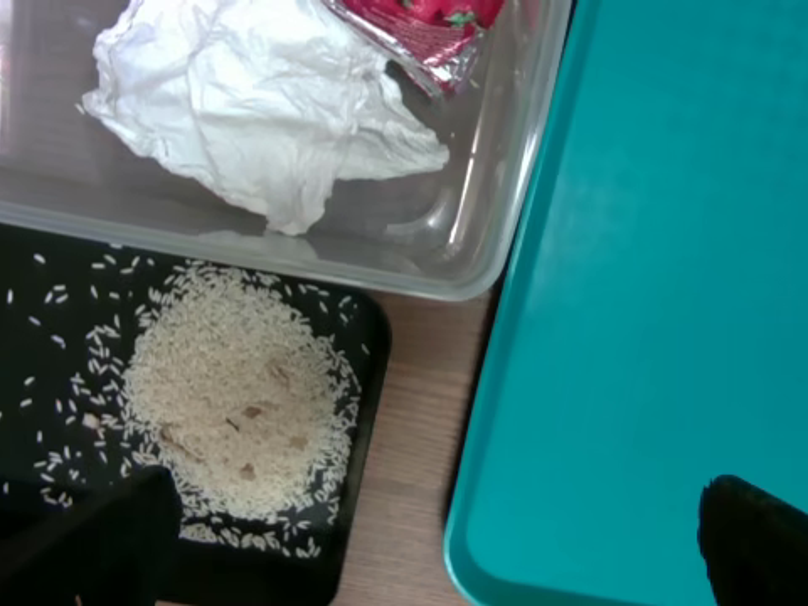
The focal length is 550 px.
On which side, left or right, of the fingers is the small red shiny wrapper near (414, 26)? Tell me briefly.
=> Looks like left.
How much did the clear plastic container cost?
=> Can't tell from the photo
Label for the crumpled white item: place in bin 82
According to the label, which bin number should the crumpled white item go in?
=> It should go in bin 82.
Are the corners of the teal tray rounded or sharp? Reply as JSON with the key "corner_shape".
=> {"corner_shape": "rounded"}
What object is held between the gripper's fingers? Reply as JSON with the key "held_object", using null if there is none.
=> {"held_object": null}
